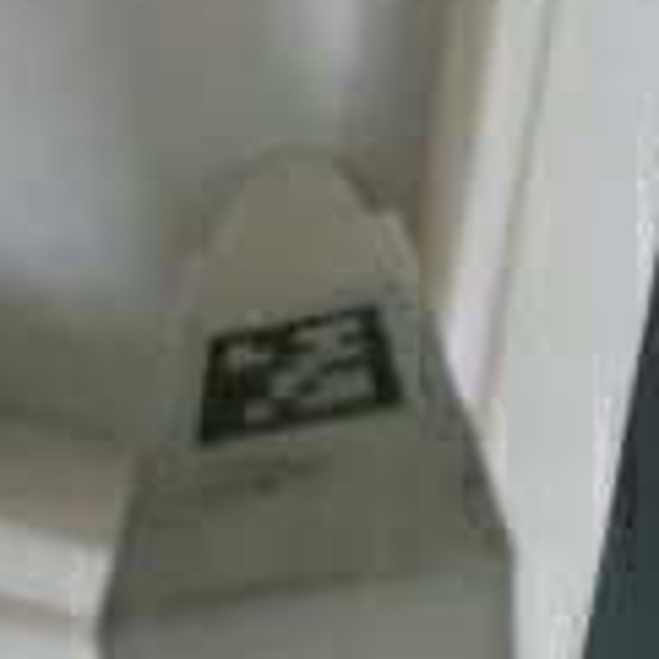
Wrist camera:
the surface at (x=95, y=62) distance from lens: 14.0cm.
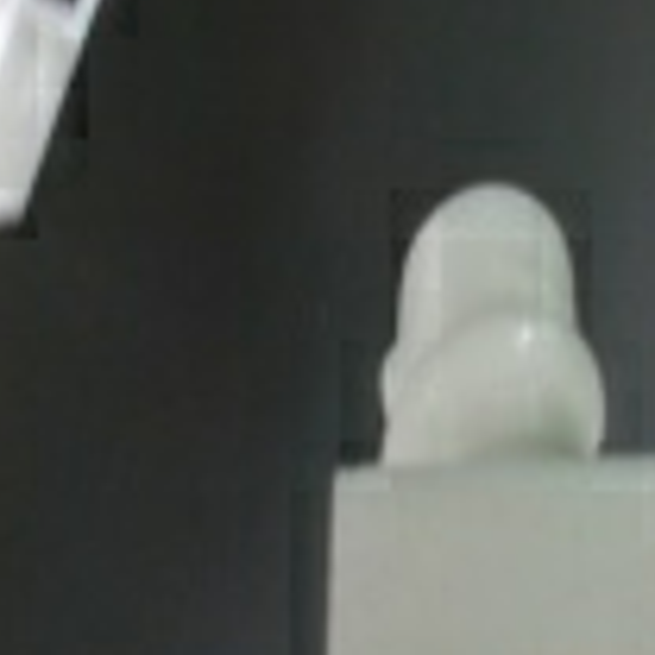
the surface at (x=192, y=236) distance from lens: 16.5cm.
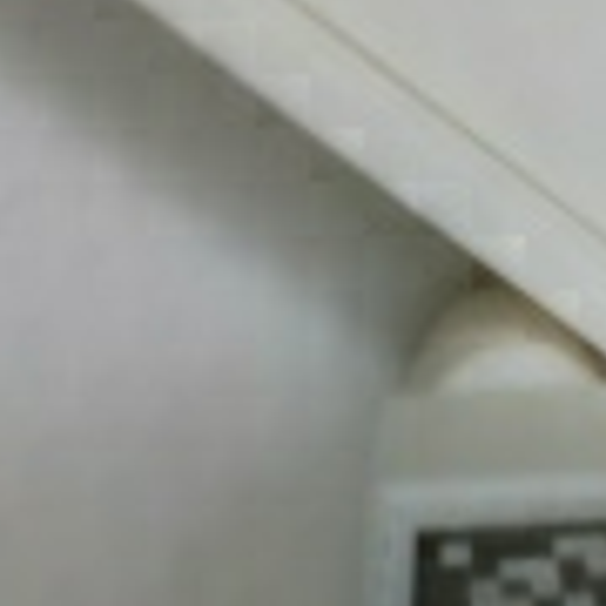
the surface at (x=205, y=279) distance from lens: 14.8cm.
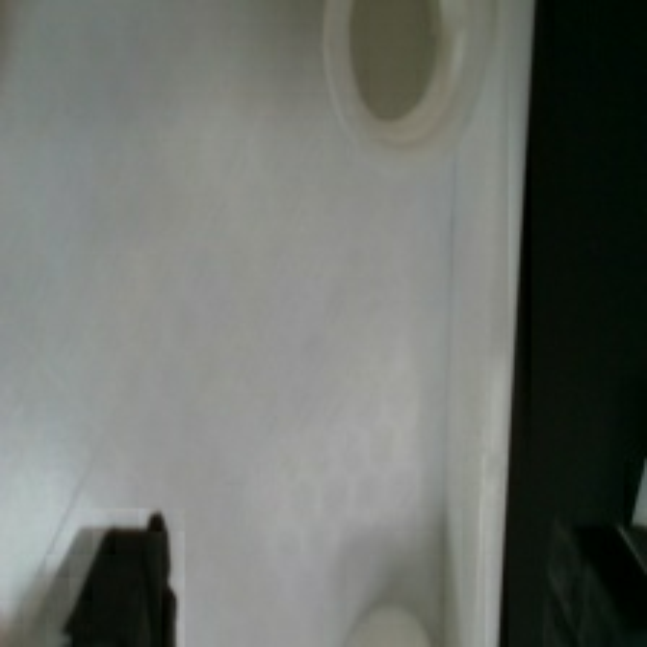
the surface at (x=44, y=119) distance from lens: 11.5cm.
